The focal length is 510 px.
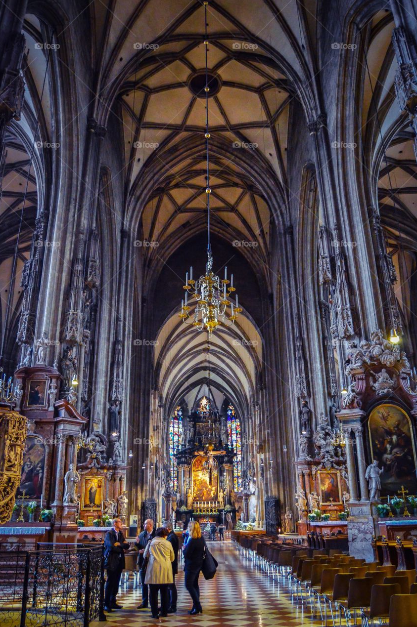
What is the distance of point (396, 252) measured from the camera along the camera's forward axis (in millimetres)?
26069

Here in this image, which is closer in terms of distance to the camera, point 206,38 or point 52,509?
point 52,509

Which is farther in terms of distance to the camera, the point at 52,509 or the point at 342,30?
the point at 342,30

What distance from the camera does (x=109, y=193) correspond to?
22329 mm

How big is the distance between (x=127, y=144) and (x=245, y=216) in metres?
9.55

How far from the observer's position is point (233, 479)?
53929mm

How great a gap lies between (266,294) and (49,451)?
20.6 m

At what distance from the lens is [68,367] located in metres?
14.0

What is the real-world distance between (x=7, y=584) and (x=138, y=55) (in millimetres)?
17785

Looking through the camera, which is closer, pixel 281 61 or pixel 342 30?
pixel 342 30

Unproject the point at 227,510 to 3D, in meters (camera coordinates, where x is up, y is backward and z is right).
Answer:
(-19.08, -49.30, 1.82)

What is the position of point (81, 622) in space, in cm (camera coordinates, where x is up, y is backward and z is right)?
(-371, -611, -153)

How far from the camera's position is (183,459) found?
54.5m

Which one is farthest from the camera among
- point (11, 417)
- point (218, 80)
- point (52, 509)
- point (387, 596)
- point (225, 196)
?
point (225, 196)

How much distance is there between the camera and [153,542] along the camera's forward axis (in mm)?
7056

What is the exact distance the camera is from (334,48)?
15.9m

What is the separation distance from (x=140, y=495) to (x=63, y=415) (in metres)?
16.1

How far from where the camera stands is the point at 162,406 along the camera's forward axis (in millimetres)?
44775

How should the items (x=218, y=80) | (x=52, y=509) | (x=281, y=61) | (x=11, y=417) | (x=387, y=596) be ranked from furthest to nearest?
(x=218, y=80)
(x=281, y=61)
(x=52, y=509)
(x=11, y=417)
(x=387, y=596)

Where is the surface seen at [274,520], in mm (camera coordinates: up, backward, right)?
(-10972, -26996, 3517)

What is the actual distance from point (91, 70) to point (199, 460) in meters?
43.7

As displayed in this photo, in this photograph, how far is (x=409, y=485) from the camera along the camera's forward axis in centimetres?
1215

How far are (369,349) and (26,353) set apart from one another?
933 centimetres
